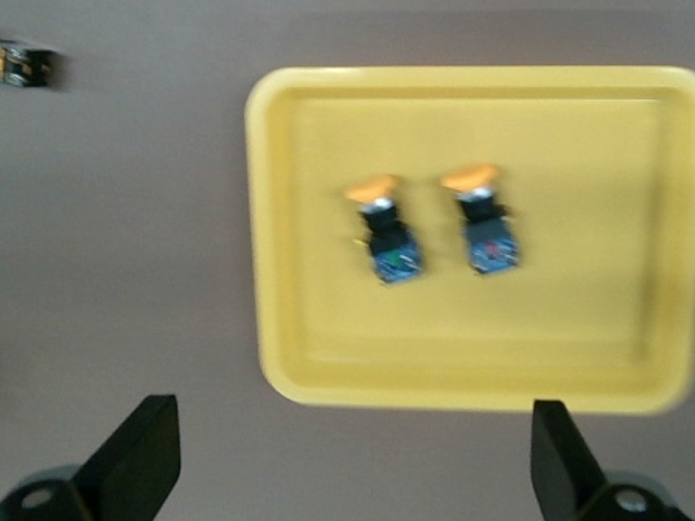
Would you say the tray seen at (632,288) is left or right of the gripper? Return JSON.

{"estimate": "right"}

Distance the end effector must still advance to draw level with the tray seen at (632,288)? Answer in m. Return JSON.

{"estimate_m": 0.302}

